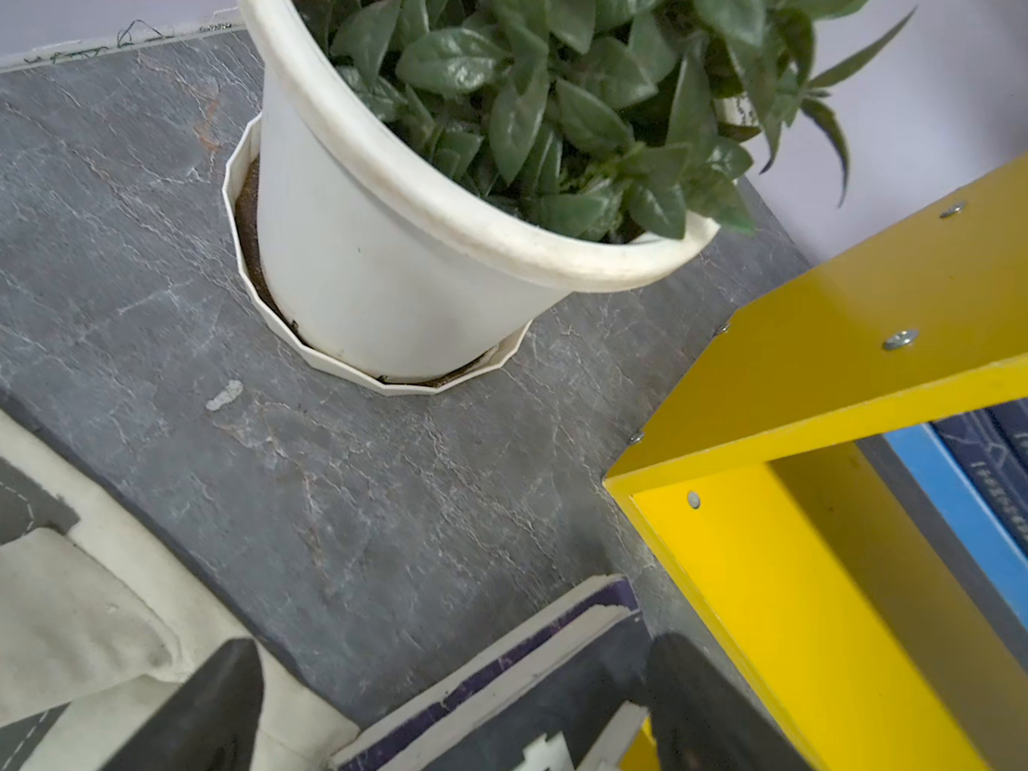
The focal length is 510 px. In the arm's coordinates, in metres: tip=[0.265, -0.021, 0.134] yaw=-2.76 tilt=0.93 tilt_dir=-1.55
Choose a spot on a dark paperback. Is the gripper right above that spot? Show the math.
Dark paperback: pixel (501, 709)
Spot straight below the gripper: (295, 635)
Offset right in the picture ≈ 0.066 m
Offset up in the picture ≈ -0.022 m
Picture right, in the arm's axes = (cos(yaw), sin(yaw)) = (cos(-2.76), sin(-2.76)) = (-0.928, -0.372)
Picture up, in the arm's axes = (-sin(yaw), cos(yaw)) = (0.372, -0.928)
Move = offset right · picture right + offset up · picture up = 0.066 · (-0.928, -0.372) + (-0.022) · (0.372, -0.928) = (-0.069, -0.004) m
New position = tip + move = (0.265, -0.021) + (-0.069, -0.004) = (0.196, -0.025) m
Distance to move = √((-0.069)² + (-0.004)²) = 0.069 m
Lined up (within 0.02 m)? 0.069 ≥ 0.02, so no
